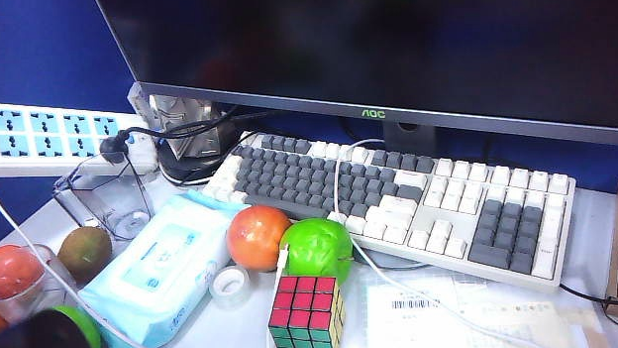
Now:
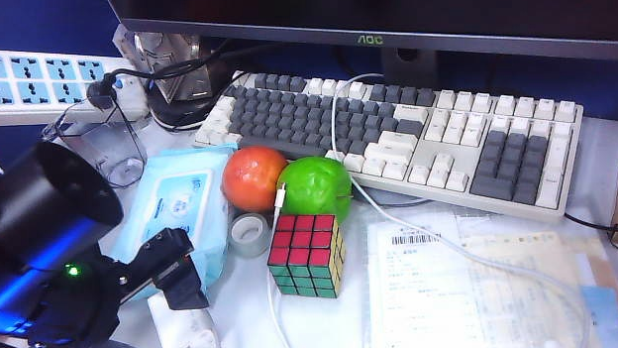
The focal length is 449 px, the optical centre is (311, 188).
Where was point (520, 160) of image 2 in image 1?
[516, 229]
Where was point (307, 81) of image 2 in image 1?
[312, 144]
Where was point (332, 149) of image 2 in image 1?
[334, 210]
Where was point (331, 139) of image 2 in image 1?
[333, 201]
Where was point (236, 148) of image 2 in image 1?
[241, 206]
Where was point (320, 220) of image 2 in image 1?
[321, 282]
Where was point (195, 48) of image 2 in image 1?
[207, 109]
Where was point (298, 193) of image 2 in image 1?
[300, 255]
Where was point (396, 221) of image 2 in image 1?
[396, 285]
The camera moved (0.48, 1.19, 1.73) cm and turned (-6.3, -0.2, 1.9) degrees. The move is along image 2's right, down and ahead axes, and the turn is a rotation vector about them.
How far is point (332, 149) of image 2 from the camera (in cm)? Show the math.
Match in image 1: (334, 210)
Lens distortion: small
Without the rotation = (334, 210) rotated by (6.3, 0.2, -1.9) degrees = (335, 160)
Parallax in y = 160 - 149 = 11 px
Pixels from centre = 160 - 188 = -28 px
Depth = (focal length * move down - pixels from centre * move ahead) / parallax = (449 * 1.19 - (-28) * 1.73) / 11 = (534.31 - (-48.44)) / 11 = 582.75 / 11 = 53.0 cm
